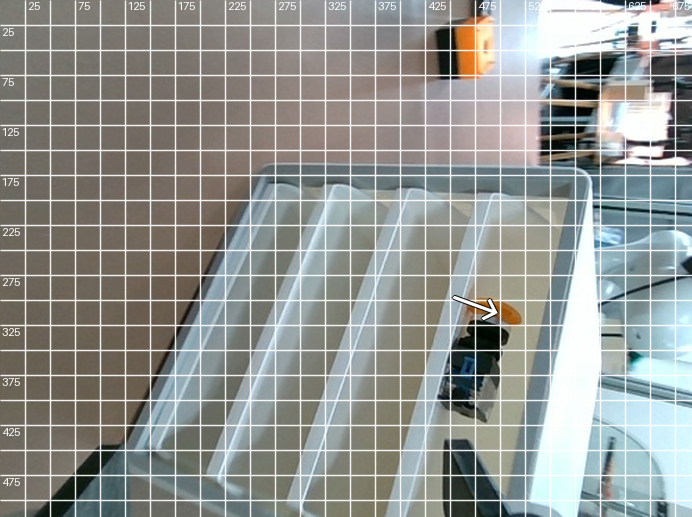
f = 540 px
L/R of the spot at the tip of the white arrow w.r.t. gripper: Right.
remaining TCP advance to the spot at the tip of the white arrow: 209 mm.
